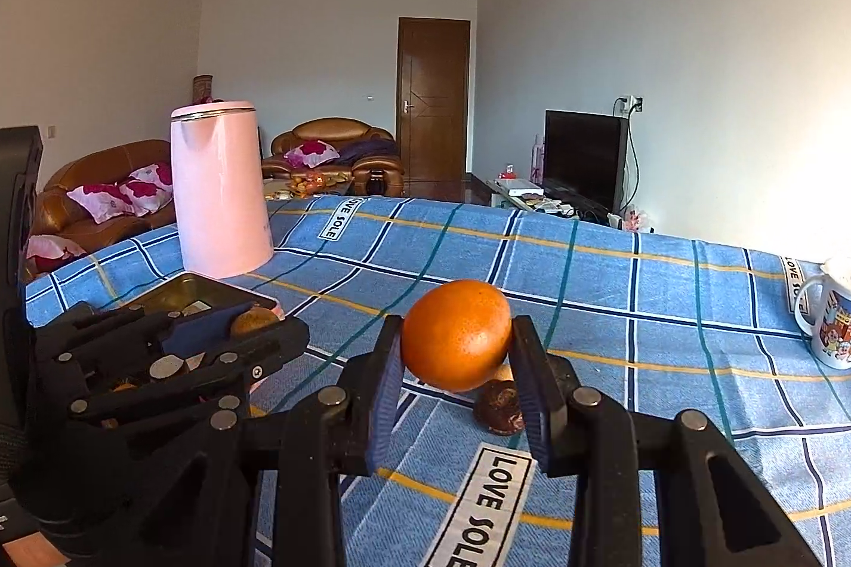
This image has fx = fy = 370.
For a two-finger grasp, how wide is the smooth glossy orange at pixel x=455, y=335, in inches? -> 1.3
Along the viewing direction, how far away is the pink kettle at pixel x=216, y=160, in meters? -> 0.361
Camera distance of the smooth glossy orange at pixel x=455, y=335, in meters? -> 0.105
